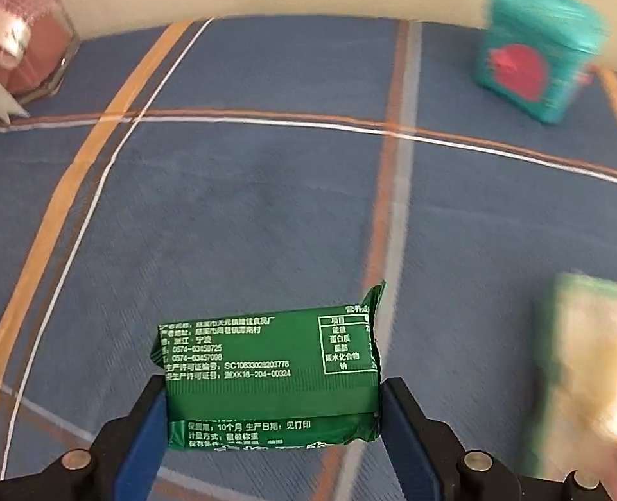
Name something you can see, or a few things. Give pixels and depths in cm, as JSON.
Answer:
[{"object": "green snack packet", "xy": [265, 372], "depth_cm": 10.9}]

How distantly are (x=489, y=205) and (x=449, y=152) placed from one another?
4.4 centimetres

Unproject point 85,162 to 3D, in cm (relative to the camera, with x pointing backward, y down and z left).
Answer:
(-26.6, -7.1, 17.0)

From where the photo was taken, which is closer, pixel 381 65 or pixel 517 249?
pixel 517 249

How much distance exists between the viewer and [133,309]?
207 millimetres

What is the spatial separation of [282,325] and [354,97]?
202mm

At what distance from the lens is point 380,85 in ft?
0.89

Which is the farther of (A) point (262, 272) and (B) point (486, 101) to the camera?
(B) point (486, 101)

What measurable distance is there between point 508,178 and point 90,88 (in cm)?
36.4

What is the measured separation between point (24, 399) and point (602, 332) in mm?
320

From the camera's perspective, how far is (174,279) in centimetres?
21.4

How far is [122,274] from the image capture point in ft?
0.71

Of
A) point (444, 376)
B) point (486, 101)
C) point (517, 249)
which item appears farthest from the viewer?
point (486, 101)

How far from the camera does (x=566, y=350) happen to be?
0.15 m

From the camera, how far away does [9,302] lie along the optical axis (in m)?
0.22

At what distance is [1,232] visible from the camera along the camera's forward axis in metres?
0.25

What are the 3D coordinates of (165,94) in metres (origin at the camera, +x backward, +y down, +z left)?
(-0.291, -0.130, 0.113)

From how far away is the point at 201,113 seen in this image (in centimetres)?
27.3
